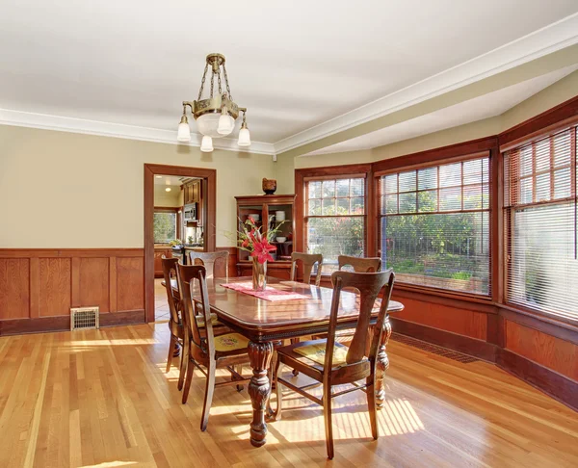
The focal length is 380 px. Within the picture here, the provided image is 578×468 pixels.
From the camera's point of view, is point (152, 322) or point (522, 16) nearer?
point (522, 16)

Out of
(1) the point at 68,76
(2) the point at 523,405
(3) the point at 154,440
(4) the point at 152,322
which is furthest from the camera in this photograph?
(4) the point at 152,322

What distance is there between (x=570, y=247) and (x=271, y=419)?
248 centimetres

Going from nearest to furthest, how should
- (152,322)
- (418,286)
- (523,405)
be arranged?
(523,405), (418,286), (152,322)

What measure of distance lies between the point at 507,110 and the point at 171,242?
8902 millimetres

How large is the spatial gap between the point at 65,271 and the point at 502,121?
5.20 meters

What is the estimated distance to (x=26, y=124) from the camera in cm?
459

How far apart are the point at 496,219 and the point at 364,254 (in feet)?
5.82

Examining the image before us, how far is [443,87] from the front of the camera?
341cm

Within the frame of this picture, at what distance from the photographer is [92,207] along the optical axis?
4.96 m

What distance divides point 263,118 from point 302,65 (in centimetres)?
155

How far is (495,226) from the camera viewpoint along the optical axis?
147 inches

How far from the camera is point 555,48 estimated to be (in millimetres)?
2633

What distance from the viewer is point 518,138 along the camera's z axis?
11.0ft

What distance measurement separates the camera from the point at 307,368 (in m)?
2.23

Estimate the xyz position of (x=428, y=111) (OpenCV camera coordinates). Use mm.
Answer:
(1306, -1152, 3611)

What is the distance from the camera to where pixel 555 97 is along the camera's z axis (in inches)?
114

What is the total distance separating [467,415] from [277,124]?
3.82 metres

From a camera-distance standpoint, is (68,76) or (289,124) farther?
(289,124)

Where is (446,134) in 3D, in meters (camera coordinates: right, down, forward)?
(1.71, -1.08, 4.18)

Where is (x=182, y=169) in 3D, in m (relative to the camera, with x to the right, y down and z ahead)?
(-1.51, -0.91, 5.47)

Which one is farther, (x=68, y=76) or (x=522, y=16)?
(x=68, y=76)

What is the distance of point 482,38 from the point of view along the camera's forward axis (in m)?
2.76
